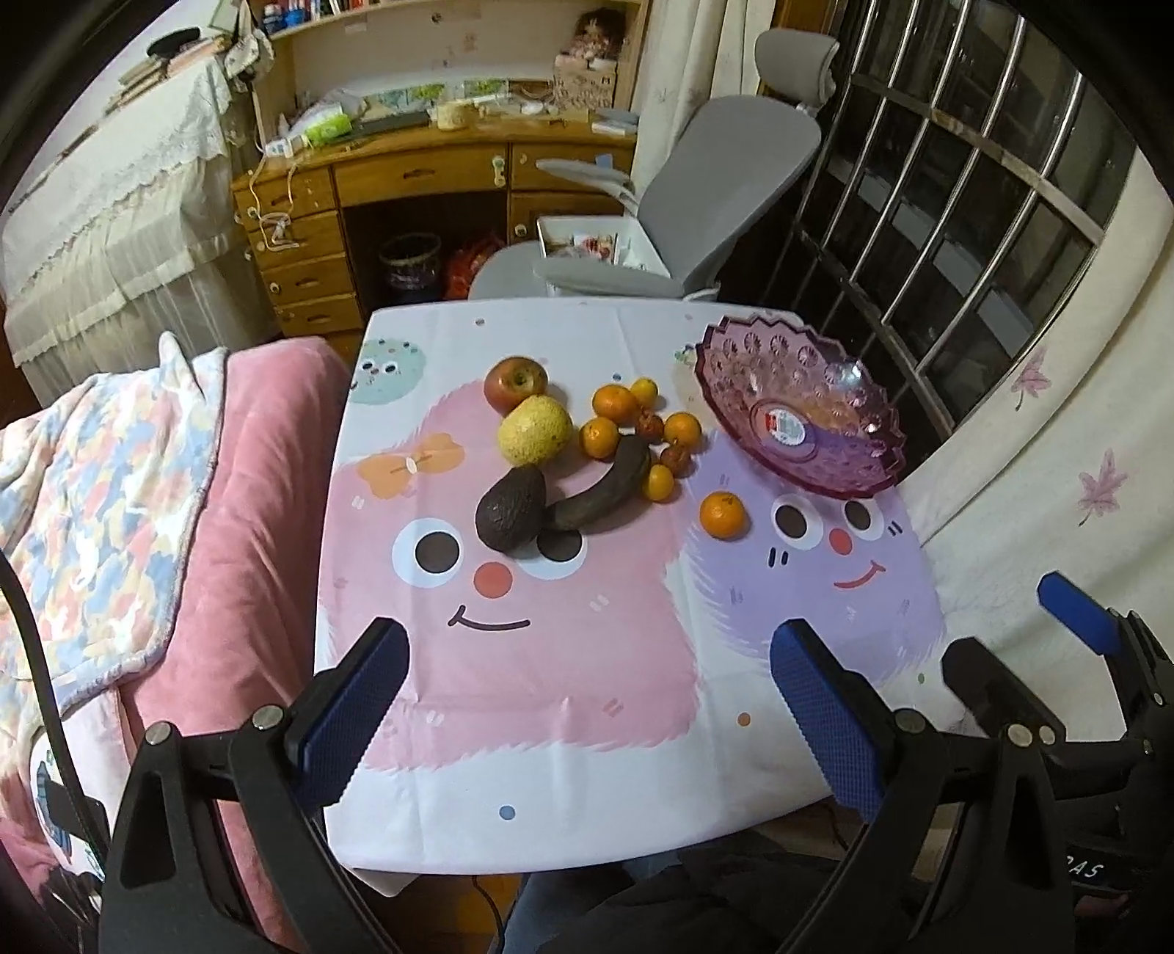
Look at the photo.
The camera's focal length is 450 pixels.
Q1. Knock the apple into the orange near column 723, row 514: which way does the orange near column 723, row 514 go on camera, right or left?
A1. Right

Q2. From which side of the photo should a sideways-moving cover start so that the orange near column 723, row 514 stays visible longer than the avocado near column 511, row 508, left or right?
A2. Left

